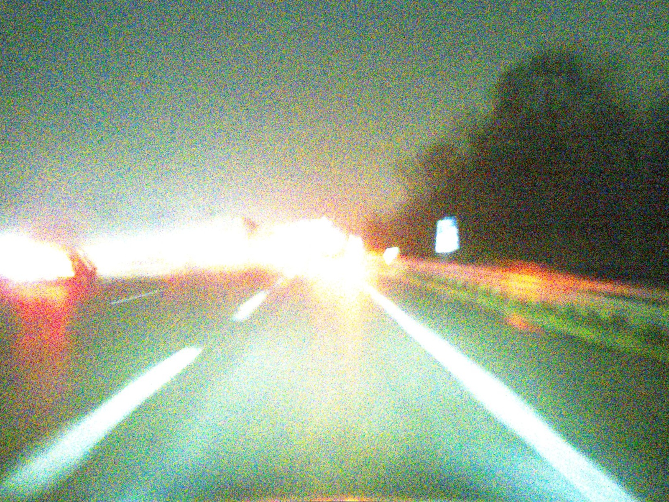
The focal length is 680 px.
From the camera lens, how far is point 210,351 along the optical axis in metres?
10.2

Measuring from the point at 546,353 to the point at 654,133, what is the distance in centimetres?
1597

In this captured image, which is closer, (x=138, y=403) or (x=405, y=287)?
(x=138, y=403)

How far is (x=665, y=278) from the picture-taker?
23.0 metres

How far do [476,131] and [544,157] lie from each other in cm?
1102

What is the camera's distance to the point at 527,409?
21.8ft

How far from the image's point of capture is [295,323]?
46.0 ft

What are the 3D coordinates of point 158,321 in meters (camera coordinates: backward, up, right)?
(-14.30, -1.41, -3.71)

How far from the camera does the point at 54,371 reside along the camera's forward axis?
8.31 meters

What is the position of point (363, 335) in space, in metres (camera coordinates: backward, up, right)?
(-11.97, -1.42, 0.52)

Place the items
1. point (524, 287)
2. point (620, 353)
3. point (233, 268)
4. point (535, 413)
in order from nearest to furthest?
point (535, 413), point (620, 353), point (524, 287), point (233, 268)

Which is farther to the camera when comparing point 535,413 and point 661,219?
point 661,219

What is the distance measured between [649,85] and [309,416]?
21132 mm

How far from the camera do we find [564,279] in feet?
87.1

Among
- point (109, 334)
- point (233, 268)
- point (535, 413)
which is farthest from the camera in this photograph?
point (233, 268)

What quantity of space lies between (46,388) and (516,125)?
3590cm

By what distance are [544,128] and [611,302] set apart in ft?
54.2

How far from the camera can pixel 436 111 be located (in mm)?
37026

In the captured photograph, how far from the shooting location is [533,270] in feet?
94.7

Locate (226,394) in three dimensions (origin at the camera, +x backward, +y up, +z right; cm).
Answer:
(-712, -144, -114)

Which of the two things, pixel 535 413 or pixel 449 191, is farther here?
pixel 449 191

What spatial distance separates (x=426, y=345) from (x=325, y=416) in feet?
15.8

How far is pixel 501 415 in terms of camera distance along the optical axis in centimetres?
646
